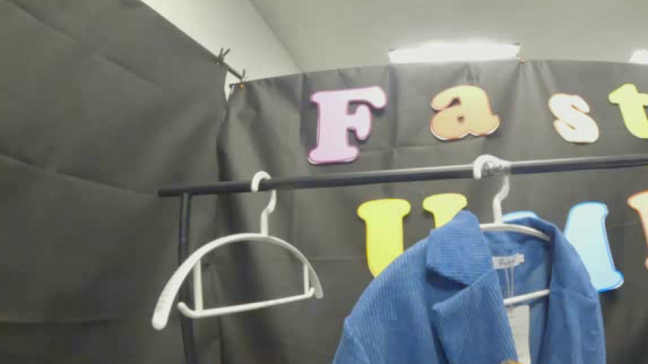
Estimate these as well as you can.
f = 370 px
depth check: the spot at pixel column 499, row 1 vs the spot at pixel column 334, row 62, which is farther the spot at pixel column 334, row 62
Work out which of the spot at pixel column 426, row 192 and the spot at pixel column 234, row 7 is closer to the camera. the spot at pixel column 426, row 192
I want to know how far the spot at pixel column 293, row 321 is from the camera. 1.10 m
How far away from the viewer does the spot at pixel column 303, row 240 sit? 1.22 m
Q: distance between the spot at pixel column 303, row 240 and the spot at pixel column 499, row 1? 2.34 m
